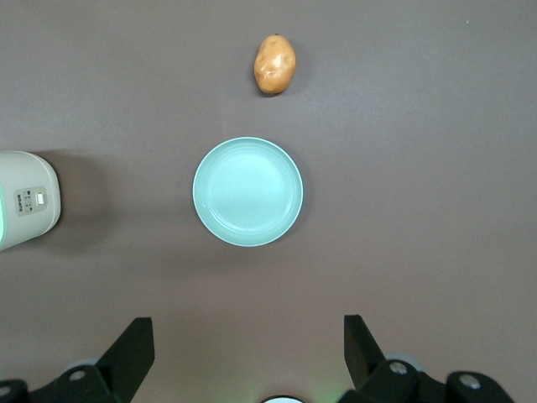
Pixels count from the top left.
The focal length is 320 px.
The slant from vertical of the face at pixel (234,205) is 89 deg.
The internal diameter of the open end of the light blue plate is 182 millimetres.
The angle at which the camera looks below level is 80 deg.
